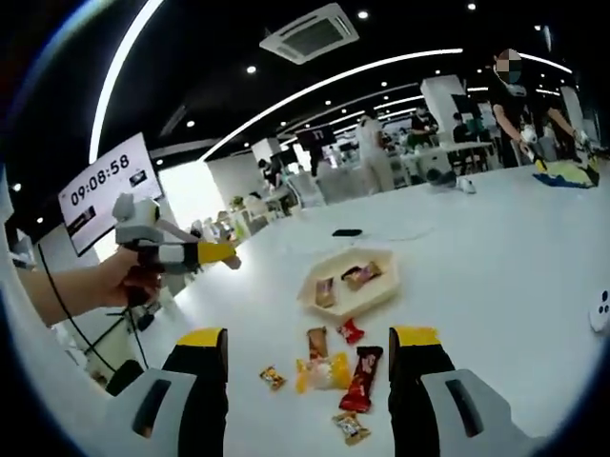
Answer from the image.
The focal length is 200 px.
- line length point column 417, row 151 to point column 304, row 66 (feet): 8.1
- 3D distance between point column 214, row 281 and point column 415, row 198 (feet): 2.9
- point column 415, row 198 depth (feet): 2.5
- viewer distance to point column 304, row 66 (feet): 8.7
- point column 323, row 390 range from camera (feet): 0.7
- point column 417, row 151 range from camera (feet): 8.2
- point column 239, row 182 distance to camera (feet): 17.9
